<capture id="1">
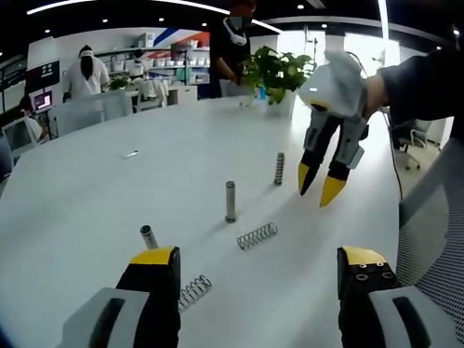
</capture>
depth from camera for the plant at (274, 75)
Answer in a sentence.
It's about 73 cm away.
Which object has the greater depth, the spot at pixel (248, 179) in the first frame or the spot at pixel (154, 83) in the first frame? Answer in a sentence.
I'd go with the spot at pixel (154, 83) in the first frame.
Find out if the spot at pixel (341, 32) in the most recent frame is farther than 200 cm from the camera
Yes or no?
yes
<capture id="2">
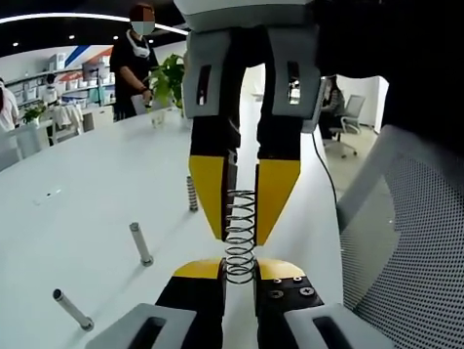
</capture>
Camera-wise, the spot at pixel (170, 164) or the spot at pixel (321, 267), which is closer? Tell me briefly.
The spot at pixel (321, 267), it seems.
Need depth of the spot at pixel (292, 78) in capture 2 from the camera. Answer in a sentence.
That's 10 cm.
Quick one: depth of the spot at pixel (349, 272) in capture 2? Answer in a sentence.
The depth is 21 cm.
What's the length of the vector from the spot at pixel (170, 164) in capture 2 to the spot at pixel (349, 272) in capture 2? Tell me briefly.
Approximately 45 cm.
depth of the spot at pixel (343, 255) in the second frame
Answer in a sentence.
Its depth is about 25 cm.
